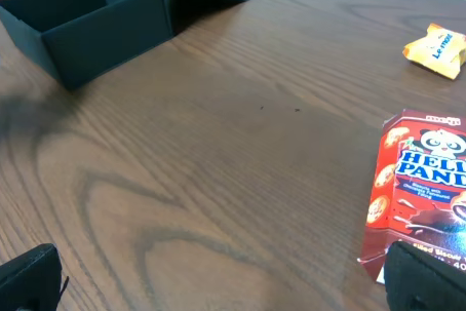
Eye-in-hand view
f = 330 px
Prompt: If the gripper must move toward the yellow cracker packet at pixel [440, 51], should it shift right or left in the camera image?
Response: right

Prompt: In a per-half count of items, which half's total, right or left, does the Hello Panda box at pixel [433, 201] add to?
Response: right

